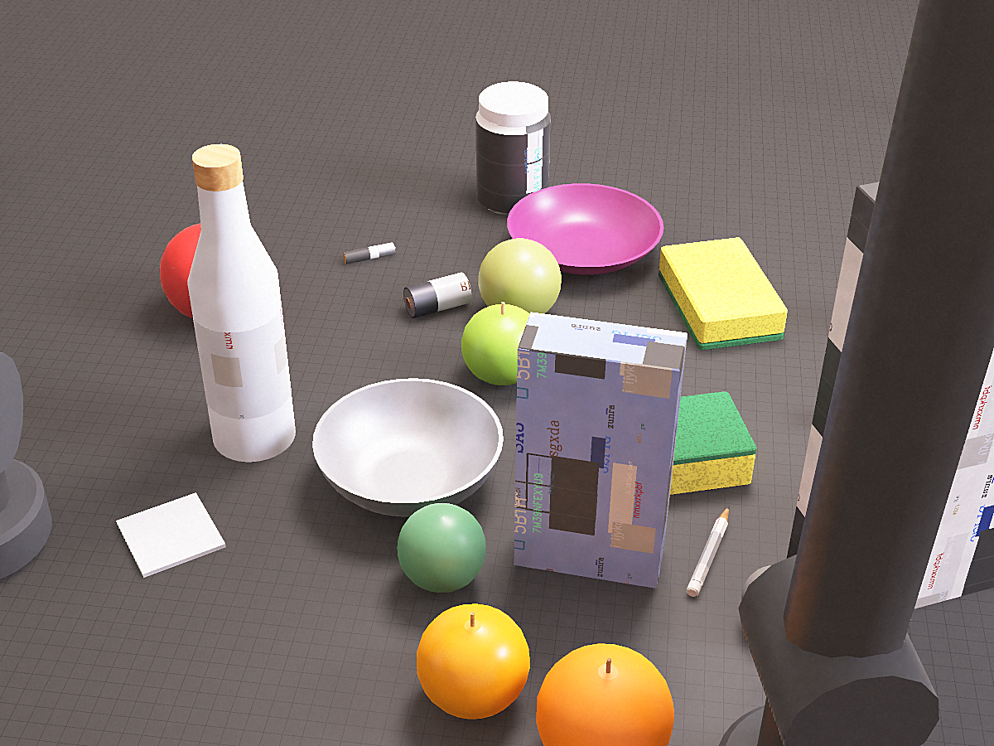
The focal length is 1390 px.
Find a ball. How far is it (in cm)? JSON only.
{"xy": [441, 548], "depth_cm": 86.0}
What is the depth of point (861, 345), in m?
0.560
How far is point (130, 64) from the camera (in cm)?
149.6
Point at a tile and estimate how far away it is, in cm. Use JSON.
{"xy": [170, 535], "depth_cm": 93.2}
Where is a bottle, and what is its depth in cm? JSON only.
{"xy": [238, 317], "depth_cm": 91.7}
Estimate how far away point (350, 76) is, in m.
1.474
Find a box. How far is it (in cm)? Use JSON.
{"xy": [595, 446], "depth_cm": 83.7}
